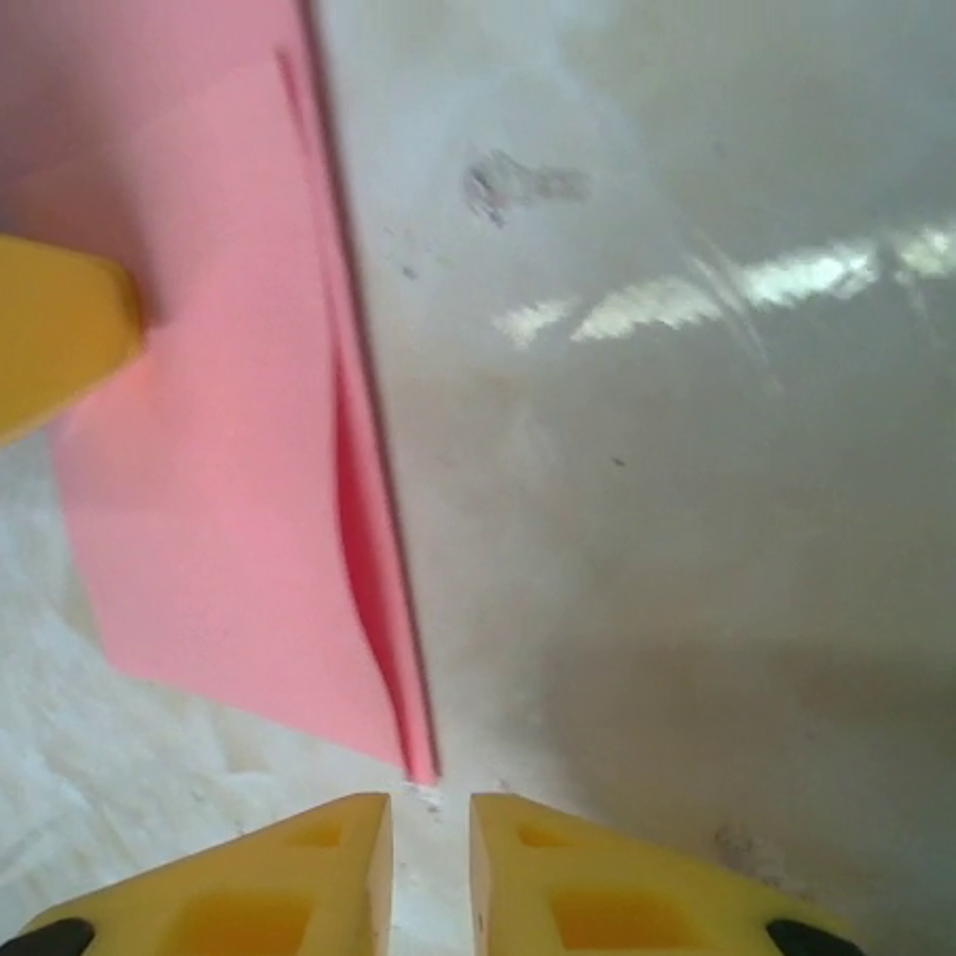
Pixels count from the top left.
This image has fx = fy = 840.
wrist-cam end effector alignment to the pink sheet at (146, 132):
40 mm to the left, then 71 mm up
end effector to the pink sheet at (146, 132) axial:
58 mm
